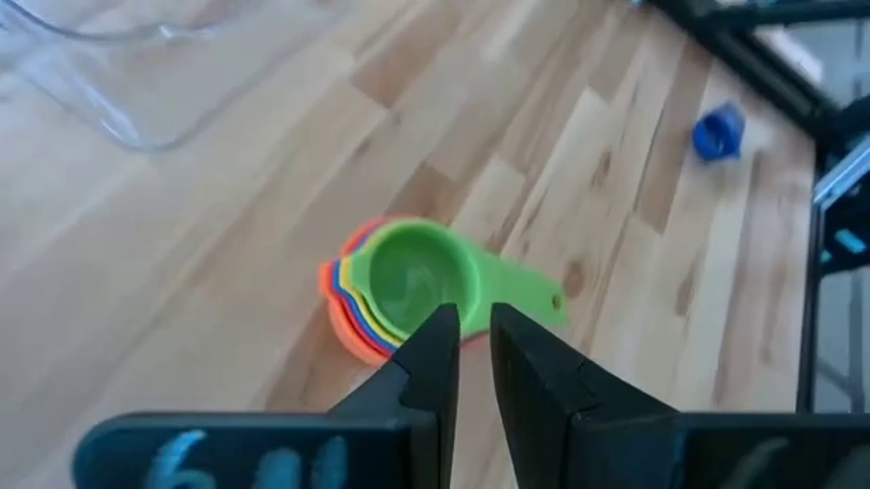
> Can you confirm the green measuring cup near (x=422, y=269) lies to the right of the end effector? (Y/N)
N
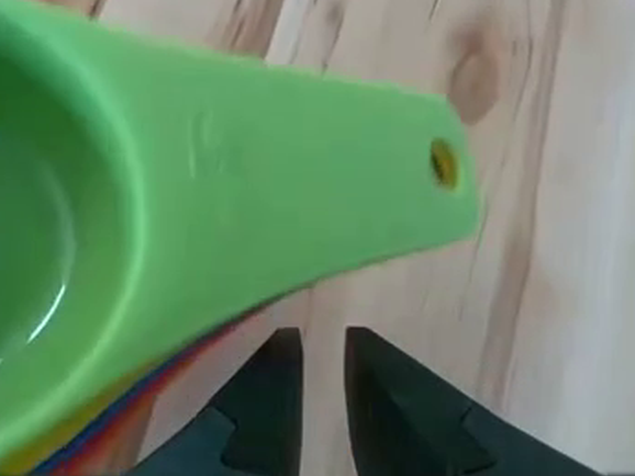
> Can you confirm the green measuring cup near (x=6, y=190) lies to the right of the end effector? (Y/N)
N
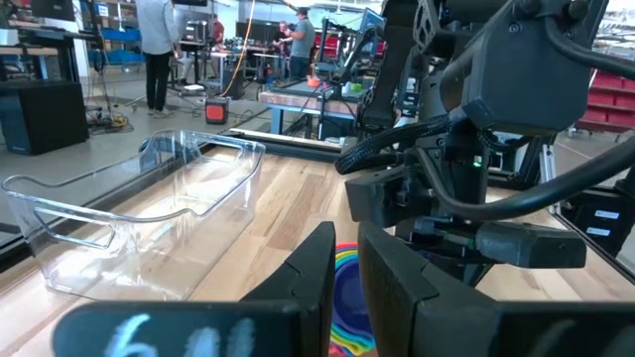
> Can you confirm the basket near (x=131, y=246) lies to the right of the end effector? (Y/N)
N
